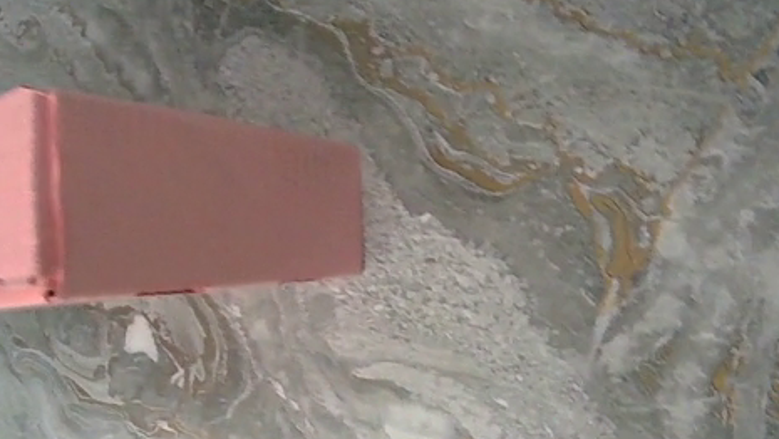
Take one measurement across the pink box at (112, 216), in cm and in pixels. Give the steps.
Real size: about 4.1 cm
Opposite edges: (101, 97), (120, 295)
Apparent size = sqrt((120 - 101)^2 + (295 - 97)^2) = 199 px
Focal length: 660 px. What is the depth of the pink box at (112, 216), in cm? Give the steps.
Distance = focal length * real size / apparent size = 660 * 4.1 / 199 = 13.6 cm
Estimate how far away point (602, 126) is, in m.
0.17
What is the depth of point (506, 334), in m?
0.19
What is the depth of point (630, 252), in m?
0.17
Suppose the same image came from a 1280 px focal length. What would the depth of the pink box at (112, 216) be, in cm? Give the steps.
Distance = focal length * real size / apparent size = 1280 * 4.1 / 199 = 26.4 cm
